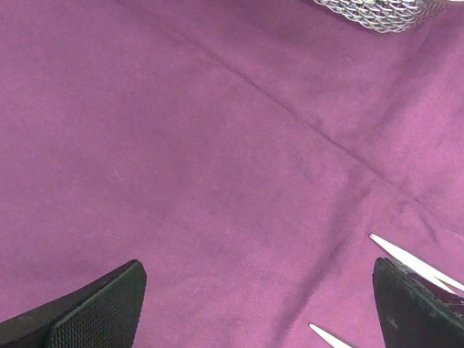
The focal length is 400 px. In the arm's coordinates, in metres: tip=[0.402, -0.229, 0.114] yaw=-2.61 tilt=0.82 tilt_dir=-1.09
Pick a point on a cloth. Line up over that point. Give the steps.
Cloth: pixel (200, 135)
Going straight down, the gripper lands at: (250, 241)
Offset right in the image ≈ -0.029 m
Offset up in the image ≈ 0.063 m
Image right, in the arm's axes = (cos(yaw), sin(yaw)) = (cos(-2.61), sin(-2.61)) = (-0.862, -0.507)
Image up, in the arm's axes = (-sin(yaw), cos(yaw)) = (0.507, -0.862)
Move = offset right * image right + offset up * image up = -0.029 * (-0.862, -0.507) + 0.063 * (0.507, -0.862) = (0.057, -0.040) m
New position = tip + move = (0.402, -0.229) + (0.057, -0.040) = (0.459, -0.269) m
Length of the move = sqrt(0.057^2 + (-0.040)^2) = 0.070 m
Lined up before moving (within 0.02 m)? 0.070 >= 0.02, so no
